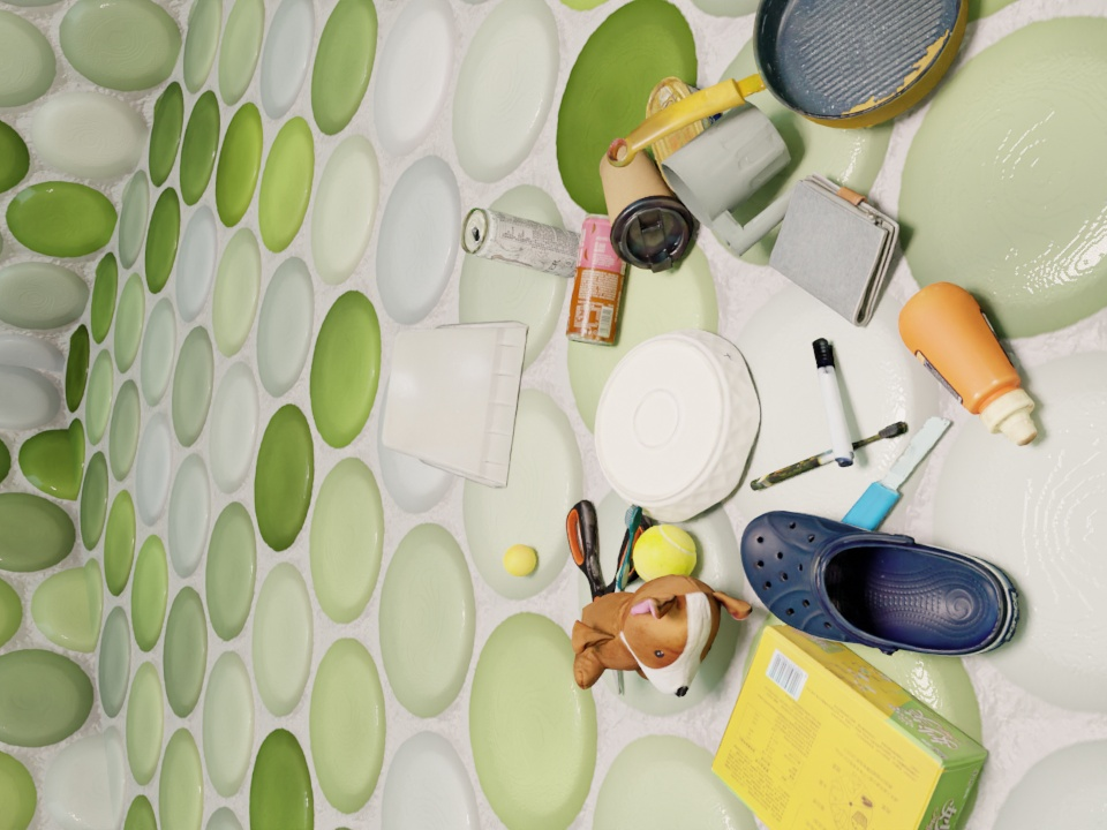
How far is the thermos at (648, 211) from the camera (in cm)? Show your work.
Opposite edges: (647, 153), (648, 270)
True size parallel to the image plane ~ 12.9 cm
Size in the image = sqrt((648 - 647)**2 + (270 - 153)**2) = 117 px
Focal length ~ 1060 px
Depth = focal length * true size / size in the image = 1060 * 12.9 / 117 = 116.9 cm
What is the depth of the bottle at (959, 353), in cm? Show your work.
Opposite edges: (912, 295), (1037, 432)
True size parallel to the image plane ~ 15.0 cm
Size in the image = sqrt((1037 - 912)**2 + (432 - 295)**2) = 185 px
Depth = focal length * true size / size in the image = 1060 * 15.0 / 185 = 85.9 cm
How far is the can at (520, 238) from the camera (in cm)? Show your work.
Opposite edges: (462, 227), (579, 256)
True size parallel to the image plane ~ 14.5 cm
Size in the image = sqrt((579 - 462)**2 + (256 - 227)**2) = 121 px
Depth = focal length * true size / size in the image = 1060 * 14.5 / 121 = 127.0 cm
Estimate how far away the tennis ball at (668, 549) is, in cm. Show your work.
Opposite edges: (632, 554), (697, 553)
True size parallel to the image plane ~ 6.8 cm
Size in the image = sqrt((697 - 632)**2 + (554 - 553)**2) = 65 px
Depth = focal length * true size / size in the image = 1060 * 6.8 / 65 = 110.9 cm
